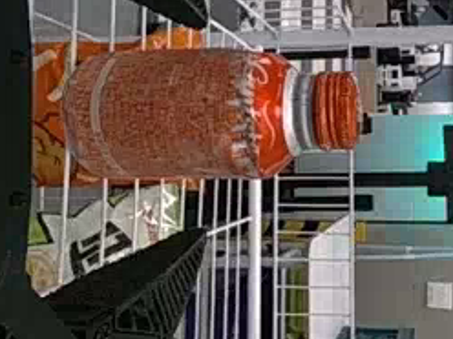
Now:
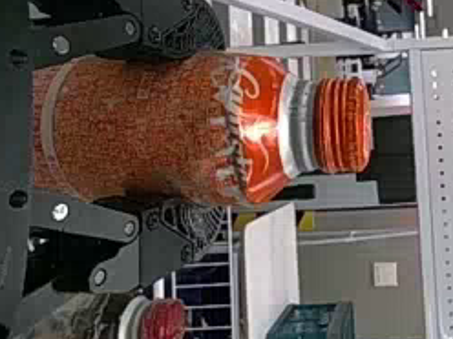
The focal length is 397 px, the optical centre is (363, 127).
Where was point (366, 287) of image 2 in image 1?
[418, 308]
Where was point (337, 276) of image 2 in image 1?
[387, 293]
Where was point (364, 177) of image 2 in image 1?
[434, 192]
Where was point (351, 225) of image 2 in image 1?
[408, 239]
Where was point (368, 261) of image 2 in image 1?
[421, 280]
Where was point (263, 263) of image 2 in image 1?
[325, 282]
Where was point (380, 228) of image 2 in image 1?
[436, 245]
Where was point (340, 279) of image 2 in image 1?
[391, 298]
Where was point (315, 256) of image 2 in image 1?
[364, 270]
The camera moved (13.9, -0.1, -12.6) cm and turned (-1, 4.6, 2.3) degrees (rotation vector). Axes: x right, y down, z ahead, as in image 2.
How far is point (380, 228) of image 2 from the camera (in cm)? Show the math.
Same point in image 1: (436, 245)
Lens distortion: small
Corrected for the turn = (436, 245) rotated by (1, -4.6, -2.3) degrees = (408, 234)
Parallax in x = 408 − 380 = 28 px
Pixels from centre = 408 − 363 = 45 px
Depth = (focal length × move right − pixels from centre × move ahead) ÷ parallax = (397 × 13.9 − 45 × (-12.6)) ÷ 28 = (5518.3 − (-567)) ÷ 28 = 6085.3 ÷ 28 = 217.3 cm
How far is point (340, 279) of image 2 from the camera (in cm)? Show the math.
Same point in image 1: (391, 298)
Lens distortion: small
Corrected for the turn = (391, 298) rotated by (1, -4.6, -2.3) degrees = (366, 289)
Parallax in x = 366 − 340 = 26 px
Pixels from centre = 366 − 363 = 3 px
Depth = (focal length × move right − pixels from centre × move ahead) ÷ parallax = (397 × 13.9 − 3 × (-12.6)) ÷ 26 = (5518.3 − (-37.8)) ÷ 26 = 5556.1 ÷ 26 = 213.7 cm
